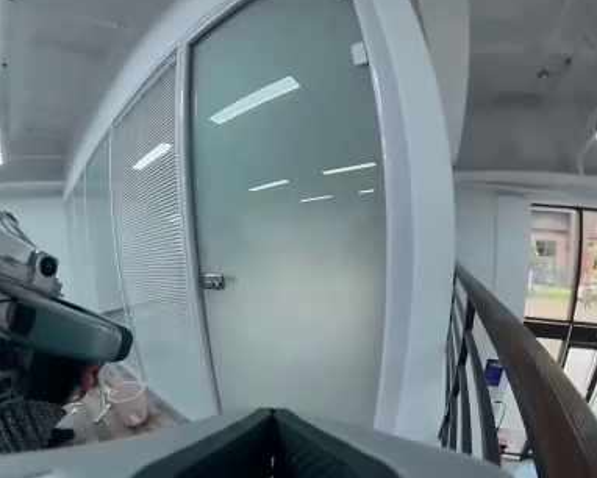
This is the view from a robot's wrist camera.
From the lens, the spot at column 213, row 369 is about 41.8 inches away.
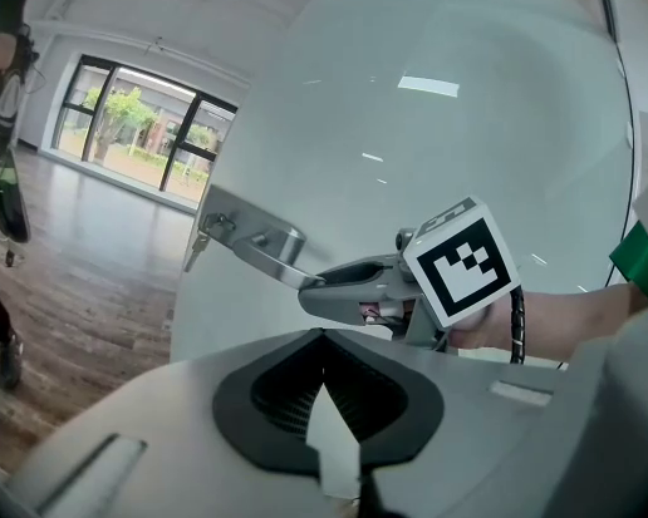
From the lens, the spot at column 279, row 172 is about 9.5 inches away.
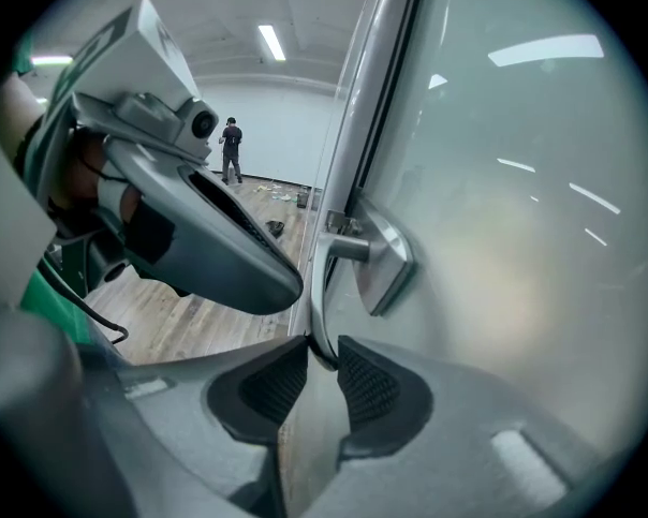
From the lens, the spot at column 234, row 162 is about 121.6 inches away.
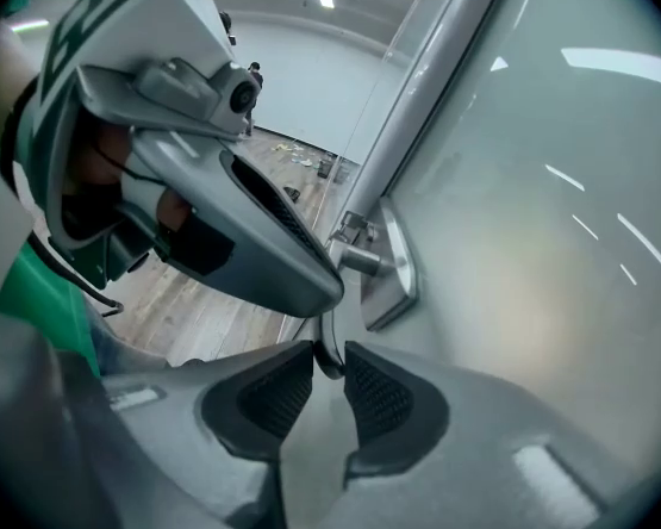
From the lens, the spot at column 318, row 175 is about 108.5 inches away.
